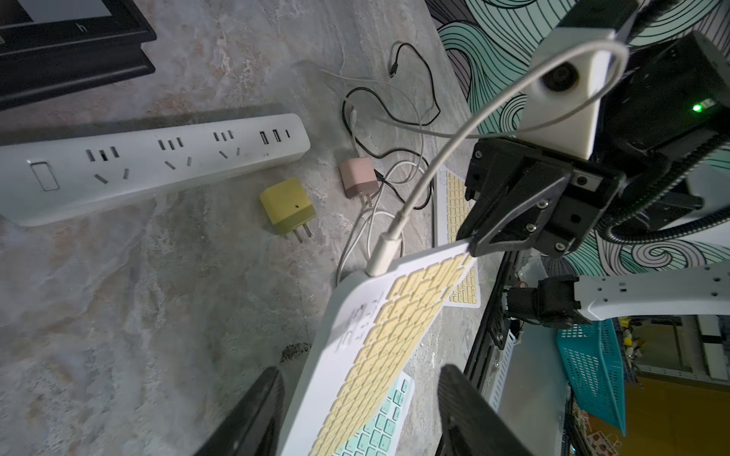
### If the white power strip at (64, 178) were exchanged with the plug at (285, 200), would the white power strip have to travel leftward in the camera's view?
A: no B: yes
A

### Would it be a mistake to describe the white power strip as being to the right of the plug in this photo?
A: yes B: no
A

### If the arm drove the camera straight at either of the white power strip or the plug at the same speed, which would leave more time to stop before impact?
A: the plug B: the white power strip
A

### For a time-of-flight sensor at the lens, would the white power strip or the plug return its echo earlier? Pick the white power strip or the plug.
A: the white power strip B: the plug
A

